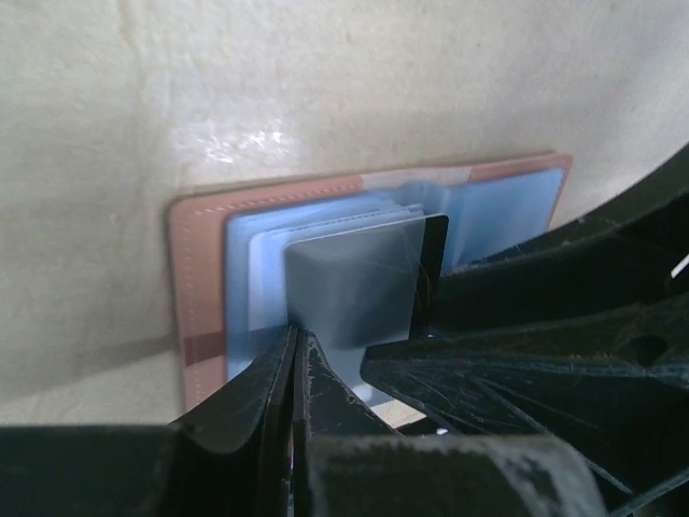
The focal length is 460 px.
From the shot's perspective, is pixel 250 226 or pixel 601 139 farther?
pixel 601 139

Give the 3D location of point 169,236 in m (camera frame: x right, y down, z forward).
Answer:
(-0.046, -0.006, 0.120)

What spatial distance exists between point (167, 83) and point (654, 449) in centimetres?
14.8

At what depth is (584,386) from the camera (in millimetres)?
123

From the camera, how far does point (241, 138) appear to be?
0.117m

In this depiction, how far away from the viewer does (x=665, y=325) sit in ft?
0.344

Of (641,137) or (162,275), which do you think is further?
(641,137)

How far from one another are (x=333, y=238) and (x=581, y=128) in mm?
122

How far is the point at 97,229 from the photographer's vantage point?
0.358 feet

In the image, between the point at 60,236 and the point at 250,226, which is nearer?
the point at 60,236

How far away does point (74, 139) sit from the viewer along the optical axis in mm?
97

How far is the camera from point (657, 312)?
108mm

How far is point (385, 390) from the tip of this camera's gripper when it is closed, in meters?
0.034

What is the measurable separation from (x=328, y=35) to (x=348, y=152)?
3.3 cm

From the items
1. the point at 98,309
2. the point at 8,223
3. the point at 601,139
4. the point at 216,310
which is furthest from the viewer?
the point at 601,139

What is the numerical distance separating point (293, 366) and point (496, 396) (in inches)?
2.51

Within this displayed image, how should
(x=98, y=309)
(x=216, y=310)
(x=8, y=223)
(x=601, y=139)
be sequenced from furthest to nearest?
(x=601, y=139) > (x=216, y=310) > (x=98, y=309) > (x=8, y=223)

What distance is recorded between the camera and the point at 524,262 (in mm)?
149

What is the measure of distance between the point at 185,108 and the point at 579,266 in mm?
120

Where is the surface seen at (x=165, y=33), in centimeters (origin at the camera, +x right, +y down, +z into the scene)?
(-3.8, -4.8, 9.6)

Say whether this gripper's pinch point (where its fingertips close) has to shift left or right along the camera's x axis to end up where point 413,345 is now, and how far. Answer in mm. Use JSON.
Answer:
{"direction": "right", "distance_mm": 37}

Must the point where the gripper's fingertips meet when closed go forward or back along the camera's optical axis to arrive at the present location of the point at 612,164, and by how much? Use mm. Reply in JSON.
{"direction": "forward", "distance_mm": 73}

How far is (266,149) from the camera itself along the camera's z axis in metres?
0.122

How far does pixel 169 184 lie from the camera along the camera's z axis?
4.45 inches

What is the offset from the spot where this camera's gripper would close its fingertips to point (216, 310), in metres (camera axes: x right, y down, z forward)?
(-0.024, -0.010, -0.008)

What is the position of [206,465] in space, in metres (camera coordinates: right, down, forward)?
(-0.012, 0.019, 0.040)

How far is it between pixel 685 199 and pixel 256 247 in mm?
117
